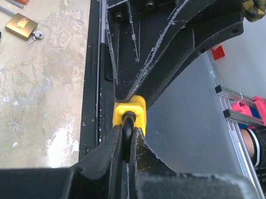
Euclidean the brass padlock at column 21, row 26–the point at column 199, row 65: 0.666 meters.
farthest of the point at column 131, row 122 and the brass padlock at column 21, row 26: The brass padlock at column 21, row 26.
sensor-to-point at column 199, row 65 distance: 0.835 meters.
the point at column 131, row 84 observed depth: 0.158 meters.
range to the point at column 161, row 39: 0.145 meters.
